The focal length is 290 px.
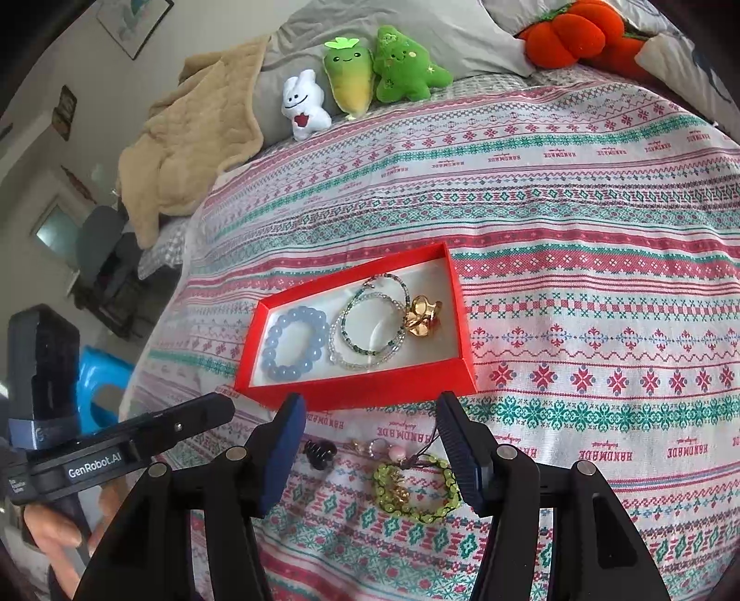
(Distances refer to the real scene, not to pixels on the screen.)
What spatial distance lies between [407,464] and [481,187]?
0.276 metres

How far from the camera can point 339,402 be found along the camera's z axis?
0.666 ft

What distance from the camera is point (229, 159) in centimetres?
61.1

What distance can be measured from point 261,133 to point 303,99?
204 millimetres

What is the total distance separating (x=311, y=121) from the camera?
52.9 centimetres

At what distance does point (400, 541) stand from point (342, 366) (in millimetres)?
128

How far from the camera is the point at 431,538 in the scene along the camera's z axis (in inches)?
5.40

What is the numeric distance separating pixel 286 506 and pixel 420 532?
110 millimetres

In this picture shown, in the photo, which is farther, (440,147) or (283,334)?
(440,147)

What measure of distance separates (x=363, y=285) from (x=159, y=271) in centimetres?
114.1

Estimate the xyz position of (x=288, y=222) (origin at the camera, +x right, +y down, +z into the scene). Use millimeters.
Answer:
(-118, -147, 377)

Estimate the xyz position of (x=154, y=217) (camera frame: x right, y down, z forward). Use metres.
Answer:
(-0.885, -0.439, 0.854)

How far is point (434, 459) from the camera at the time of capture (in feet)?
0.550

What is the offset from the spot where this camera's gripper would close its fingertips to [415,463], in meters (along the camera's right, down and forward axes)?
(0.028, 0.055, 0.042)

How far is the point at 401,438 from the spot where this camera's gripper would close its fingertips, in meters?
0.070

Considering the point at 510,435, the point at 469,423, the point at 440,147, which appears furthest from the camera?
the point at 440,147

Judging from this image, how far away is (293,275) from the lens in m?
0.332

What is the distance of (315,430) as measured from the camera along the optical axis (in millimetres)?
221

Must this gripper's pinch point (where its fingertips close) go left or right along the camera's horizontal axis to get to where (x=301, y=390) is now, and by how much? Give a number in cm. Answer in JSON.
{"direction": "left", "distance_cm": 4.9}

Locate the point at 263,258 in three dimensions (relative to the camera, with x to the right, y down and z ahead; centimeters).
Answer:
(-14.8, -9.2, 36.4)

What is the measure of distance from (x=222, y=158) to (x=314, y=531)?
3.142 feet

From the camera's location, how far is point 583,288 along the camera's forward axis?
167 mm

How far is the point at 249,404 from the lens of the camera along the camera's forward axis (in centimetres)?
26.5

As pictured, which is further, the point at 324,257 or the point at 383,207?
the point at 324,257

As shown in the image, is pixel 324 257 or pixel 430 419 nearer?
pixel 430 419

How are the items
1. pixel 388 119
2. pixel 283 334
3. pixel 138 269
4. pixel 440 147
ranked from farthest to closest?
pixel 138 269, pixel 388 119, pixel 440 147, pixel 283 334

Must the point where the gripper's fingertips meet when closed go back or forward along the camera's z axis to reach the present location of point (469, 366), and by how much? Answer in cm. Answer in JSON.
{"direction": "forward", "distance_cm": 2.8}
